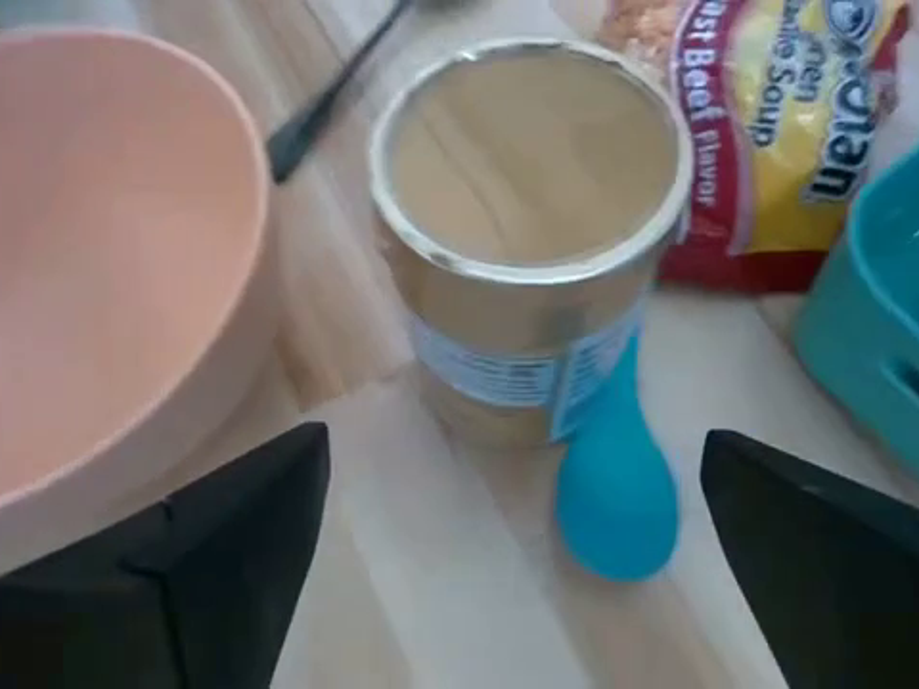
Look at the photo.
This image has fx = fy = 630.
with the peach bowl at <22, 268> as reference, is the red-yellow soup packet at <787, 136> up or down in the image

Up

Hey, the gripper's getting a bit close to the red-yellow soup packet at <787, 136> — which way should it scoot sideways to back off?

Left

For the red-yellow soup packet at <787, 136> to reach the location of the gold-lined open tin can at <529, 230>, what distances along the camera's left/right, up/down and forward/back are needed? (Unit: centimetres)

Left: 8.8cm / down: 4.4cm / back: 8.0cm

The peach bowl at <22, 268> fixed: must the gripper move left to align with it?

Yes

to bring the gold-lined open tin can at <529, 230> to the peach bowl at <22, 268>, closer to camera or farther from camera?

Farther

